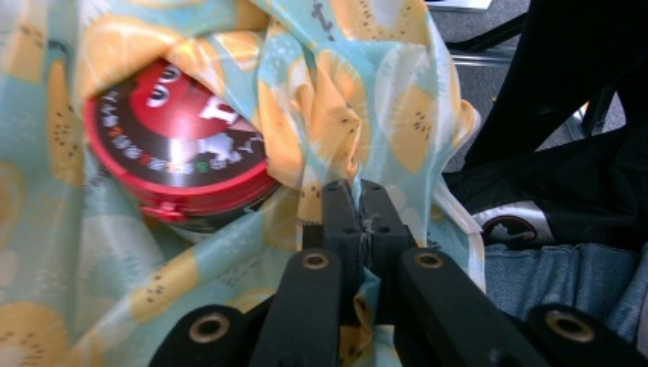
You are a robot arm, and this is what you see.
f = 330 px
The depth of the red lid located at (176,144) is 9.4 cm.
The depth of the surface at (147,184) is 9.0 cm.
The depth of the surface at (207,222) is 9.0 cm.
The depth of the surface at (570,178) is 28.3 cm.
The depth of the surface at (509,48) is 105.3 cm.
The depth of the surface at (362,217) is 8.7 cm.
